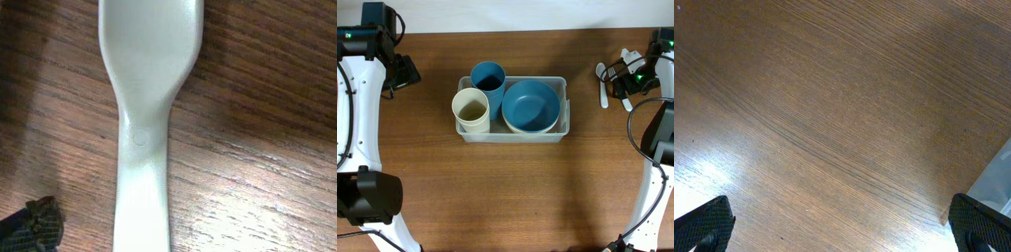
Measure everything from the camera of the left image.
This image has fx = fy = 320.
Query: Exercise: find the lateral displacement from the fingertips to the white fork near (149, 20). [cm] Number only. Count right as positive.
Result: -1.5
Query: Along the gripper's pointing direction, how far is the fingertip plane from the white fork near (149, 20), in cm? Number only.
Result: 0.6
